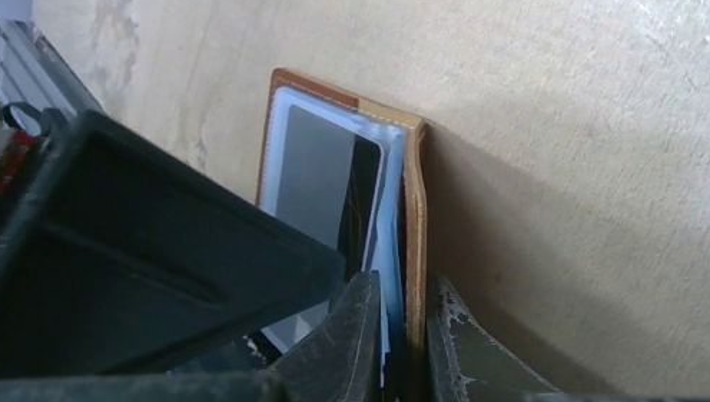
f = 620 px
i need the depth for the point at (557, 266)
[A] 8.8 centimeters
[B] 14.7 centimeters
[B] 14.7 centimeters
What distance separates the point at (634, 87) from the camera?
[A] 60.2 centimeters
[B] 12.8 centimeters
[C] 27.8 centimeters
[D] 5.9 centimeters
[B] 12.8 centimeters
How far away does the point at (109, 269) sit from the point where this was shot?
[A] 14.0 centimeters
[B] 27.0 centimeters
[A] 14.0 centimeters
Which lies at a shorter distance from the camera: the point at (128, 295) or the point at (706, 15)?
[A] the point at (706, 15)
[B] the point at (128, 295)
[A] the point at (706, 15)
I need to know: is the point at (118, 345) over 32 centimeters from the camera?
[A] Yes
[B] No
[B] No
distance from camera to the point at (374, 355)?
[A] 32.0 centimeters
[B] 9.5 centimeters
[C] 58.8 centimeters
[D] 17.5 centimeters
[B] 9.5 centimeters
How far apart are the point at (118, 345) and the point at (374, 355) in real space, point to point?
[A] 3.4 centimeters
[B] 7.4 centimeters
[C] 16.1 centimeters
[B] 7.4 centimeters
